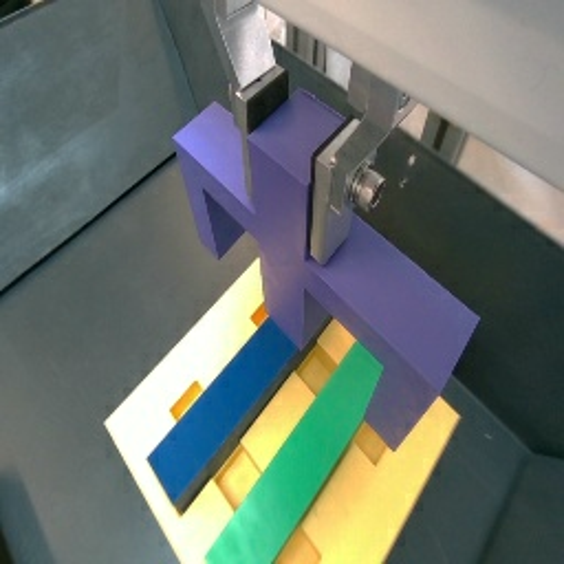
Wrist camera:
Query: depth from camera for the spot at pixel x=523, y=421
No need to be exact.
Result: 34 centimetres.
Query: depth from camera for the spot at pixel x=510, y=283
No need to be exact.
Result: 30 centimetres.
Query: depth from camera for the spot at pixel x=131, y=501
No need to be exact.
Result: 33 centimetres.
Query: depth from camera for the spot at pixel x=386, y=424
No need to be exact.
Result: 17 centimetres.
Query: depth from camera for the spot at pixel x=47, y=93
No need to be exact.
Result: 45 centimetres.
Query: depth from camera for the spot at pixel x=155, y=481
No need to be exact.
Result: 29 centimetres.
